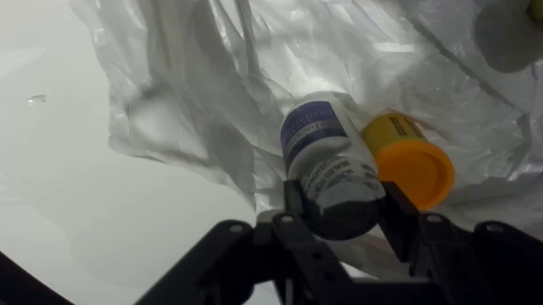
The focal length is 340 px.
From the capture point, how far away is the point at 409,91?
0.218 metres

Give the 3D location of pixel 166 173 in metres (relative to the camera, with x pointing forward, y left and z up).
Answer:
(0.279, 0.085, -0.017)

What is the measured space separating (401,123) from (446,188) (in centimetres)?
4.8

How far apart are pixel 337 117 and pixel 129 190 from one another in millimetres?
197

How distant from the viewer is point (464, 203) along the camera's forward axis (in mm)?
255

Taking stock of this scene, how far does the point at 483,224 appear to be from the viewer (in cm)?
12.0

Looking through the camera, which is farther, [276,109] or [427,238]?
[276,109]

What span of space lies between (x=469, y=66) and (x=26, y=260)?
0.427m

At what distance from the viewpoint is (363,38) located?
20.0cm

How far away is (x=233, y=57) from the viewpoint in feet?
0.665

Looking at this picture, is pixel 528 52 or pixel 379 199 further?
pixel 528 52

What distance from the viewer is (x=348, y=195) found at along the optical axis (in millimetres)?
141

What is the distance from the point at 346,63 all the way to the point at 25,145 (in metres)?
0.250

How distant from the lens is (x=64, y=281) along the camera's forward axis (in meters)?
0.365

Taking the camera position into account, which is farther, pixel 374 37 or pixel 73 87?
pixel 73 87

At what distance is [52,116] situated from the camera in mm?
255

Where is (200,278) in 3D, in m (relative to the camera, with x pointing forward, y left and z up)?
(0.093, 0.019, -0.034)
